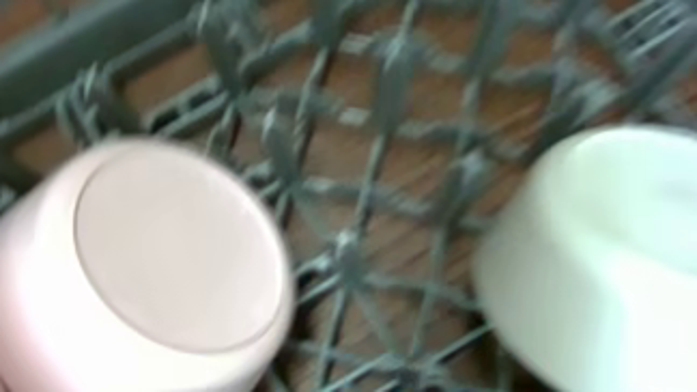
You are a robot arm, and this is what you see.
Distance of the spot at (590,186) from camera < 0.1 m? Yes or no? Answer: No.
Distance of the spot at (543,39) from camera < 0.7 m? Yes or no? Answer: Yes.
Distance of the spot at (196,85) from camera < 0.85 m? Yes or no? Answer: Yes.
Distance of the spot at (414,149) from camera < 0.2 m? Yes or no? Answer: No.
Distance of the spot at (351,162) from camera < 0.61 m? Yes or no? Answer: Yes.
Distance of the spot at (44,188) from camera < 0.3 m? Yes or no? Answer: Yes.
